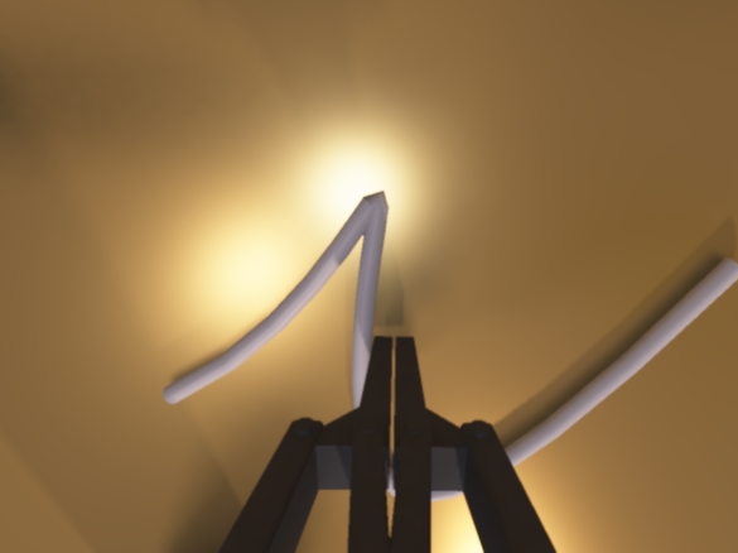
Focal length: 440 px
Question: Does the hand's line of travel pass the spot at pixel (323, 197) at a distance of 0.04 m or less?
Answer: no

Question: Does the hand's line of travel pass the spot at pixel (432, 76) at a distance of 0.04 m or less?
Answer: no

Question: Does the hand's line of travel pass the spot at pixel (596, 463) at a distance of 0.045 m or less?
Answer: no

